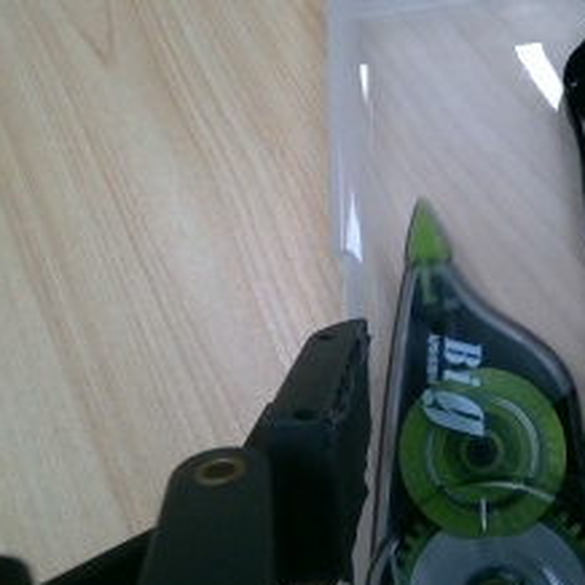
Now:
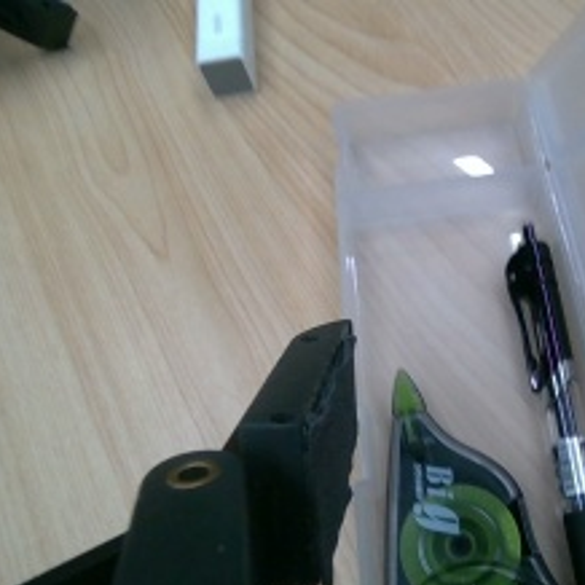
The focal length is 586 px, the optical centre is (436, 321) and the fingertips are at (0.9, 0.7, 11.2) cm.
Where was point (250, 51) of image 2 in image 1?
out of view
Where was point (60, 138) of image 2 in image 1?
out of view
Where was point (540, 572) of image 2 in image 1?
out of view
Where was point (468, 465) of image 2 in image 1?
[504, 343]
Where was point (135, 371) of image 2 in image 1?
[74, 208]
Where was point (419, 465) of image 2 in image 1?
[436, 337]
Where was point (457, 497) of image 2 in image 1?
[484, 386]
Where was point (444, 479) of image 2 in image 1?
[468, 358]
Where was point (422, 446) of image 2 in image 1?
[442, 311]
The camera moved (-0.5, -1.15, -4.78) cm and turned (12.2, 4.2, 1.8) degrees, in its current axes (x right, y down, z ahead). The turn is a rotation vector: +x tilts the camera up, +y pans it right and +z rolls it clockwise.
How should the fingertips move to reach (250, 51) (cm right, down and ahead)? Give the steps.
Same point in image 1: out of view, so can't triangulate
Estimated depth: about 24.3 cm
Right of the camera = (x - centre x) * depth / focal length = (250 - 436) * 24.3 / 586 = -7.7 cm
Down from the camera = (y - centre y) * depth / focal length = (51 - 321) * 24.3 / 586 = -11.2 cm
Offset = (right, down, depth) - fingertips = (-7.7, -11.2, 24.3) - (0.9, 0.7, 11.2) = (-8.6, -11.9, 13.1) cm
Would closing now pinch that exact spot? no
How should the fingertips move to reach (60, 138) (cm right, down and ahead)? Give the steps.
Same point in image 1: out of view, so can't triangulate
Estimated depth: about 24.1 cm
Right of the camera: about -15.7 cm
Down from the camera: about -7.6 cm
Offset = (right, down, depth) - fingertips = (-15.7, -7.6, 24.1) - (0.9, 0.7, 11.2) = (-16.6, -8.3, 12.9) cm
Would closing now pinch that exact spot? no
